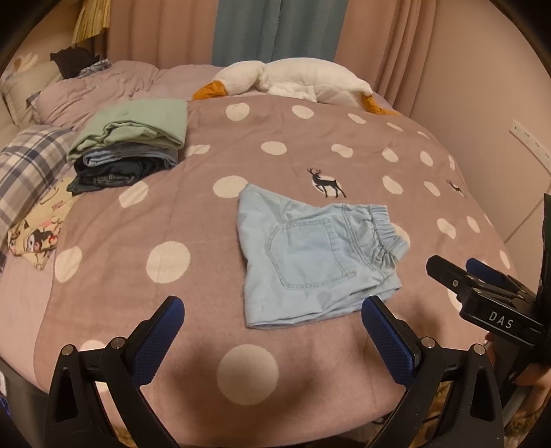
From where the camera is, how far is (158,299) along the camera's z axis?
23.1cm

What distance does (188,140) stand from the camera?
1.601ft

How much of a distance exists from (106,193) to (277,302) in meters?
0.394

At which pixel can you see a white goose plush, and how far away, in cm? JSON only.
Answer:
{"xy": [293, 81], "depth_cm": 66.5}

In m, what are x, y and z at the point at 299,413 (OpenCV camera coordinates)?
(0.027, 0.190, 0.168)

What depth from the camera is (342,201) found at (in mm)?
403

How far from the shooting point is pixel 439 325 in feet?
0.801

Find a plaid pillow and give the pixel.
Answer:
[24, 172]

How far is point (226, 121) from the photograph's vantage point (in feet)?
1.706

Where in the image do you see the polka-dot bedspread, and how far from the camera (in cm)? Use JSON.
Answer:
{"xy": [193, 221], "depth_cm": 32.2}

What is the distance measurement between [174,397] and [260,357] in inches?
4.32

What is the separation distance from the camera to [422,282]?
0.297 metres

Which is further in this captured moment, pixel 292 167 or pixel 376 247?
pixel 292 167

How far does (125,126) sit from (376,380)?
21.96 inches

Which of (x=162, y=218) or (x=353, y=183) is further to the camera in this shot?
(x=353, y=183)

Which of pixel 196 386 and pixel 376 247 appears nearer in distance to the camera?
pixel 196 386

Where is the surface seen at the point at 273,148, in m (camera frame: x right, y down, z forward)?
(-0.002, -0.223, 0.507)

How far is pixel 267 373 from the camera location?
19.7cm

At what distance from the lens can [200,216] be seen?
33.0 centimetres

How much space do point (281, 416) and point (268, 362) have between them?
6.7 cm
